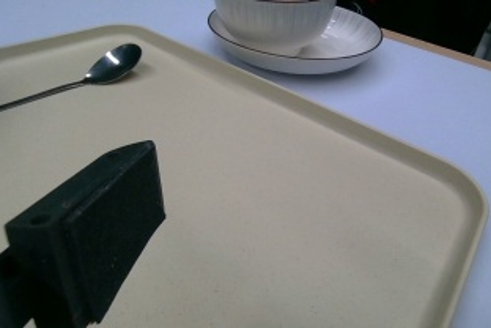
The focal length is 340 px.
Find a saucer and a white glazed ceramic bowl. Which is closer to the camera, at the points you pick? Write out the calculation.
Saucer: pixel (345, 46), depth ≈ 37.5 cm
White glazed ceramic bowl: pixel (276, 3), depth ≈ 27.2 cm
Compare the depths: 27.2 < 37.5
Closer to the camera: white glazed ceramic bowl
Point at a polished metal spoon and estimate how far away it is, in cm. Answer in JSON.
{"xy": [115, 63], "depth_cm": 28.0}
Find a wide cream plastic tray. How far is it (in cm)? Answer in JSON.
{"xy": [318, 232], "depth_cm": 18.1}
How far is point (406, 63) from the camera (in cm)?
37.1
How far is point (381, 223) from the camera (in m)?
0.190
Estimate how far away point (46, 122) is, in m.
0.233
